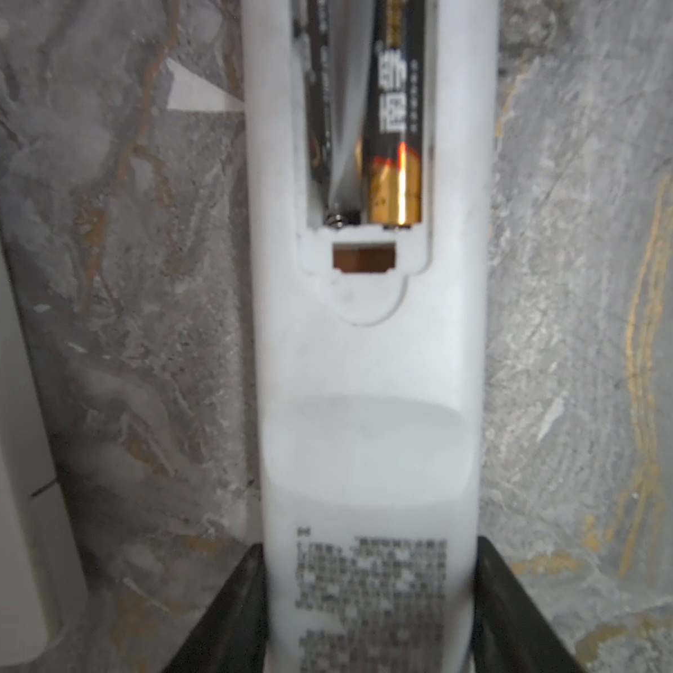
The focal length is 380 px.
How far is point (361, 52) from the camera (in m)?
0.07
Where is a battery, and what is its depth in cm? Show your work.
Pixel: (398, 45)
Endpoints: (367, 112), (423, 113)
Size in the image = sqrt((423 - 367)^2 + (113 - 112)^2) = 56 px
Physical size: about 1.0 cm
Depth = focal length * physical size / size in the image = 380 * 1.0 / 56 = 6.8 cm
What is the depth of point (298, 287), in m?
0.08
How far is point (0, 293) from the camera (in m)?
0.08
